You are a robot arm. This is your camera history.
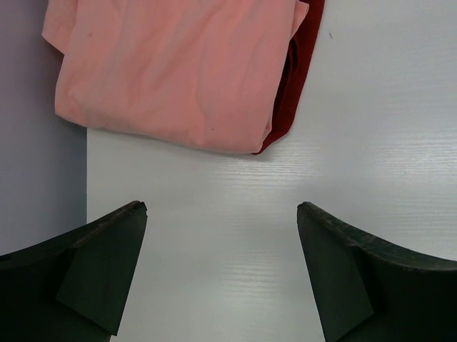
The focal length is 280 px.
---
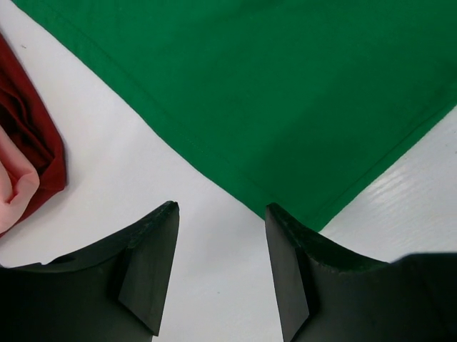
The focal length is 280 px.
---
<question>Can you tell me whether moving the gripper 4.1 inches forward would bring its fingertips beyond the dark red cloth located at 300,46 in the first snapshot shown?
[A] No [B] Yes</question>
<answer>A</answer>
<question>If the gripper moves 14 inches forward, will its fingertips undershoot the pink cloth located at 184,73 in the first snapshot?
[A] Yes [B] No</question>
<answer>B</answer>
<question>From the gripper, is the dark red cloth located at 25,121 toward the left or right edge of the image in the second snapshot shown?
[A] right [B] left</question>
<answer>B</answer>
